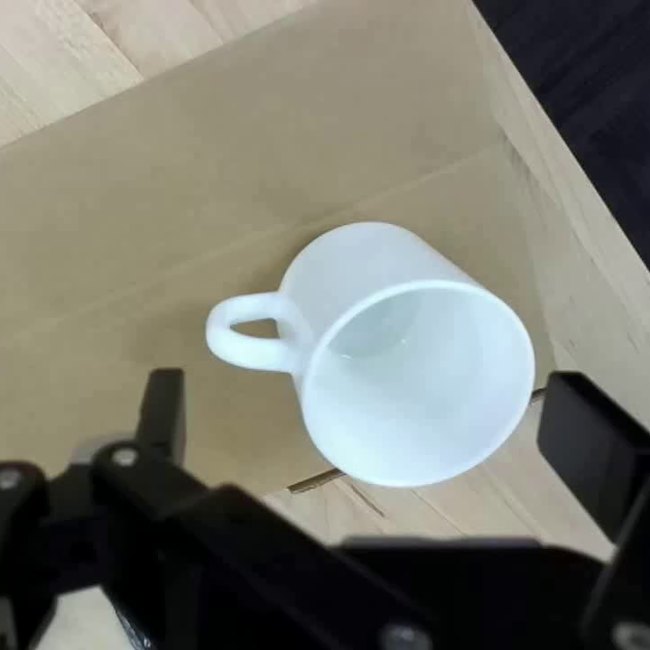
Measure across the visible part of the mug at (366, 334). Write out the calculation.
Actual size: about 10.8 cm
Opposite edges: (290, 263), (492, 452)
Apparent size = sqrt((492 - 290)^2 + (452 - 263)^2) = 277 px
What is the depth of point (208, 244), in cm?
29.0
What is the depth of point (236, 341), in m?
0.231
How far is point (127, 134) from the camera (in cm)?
27.0
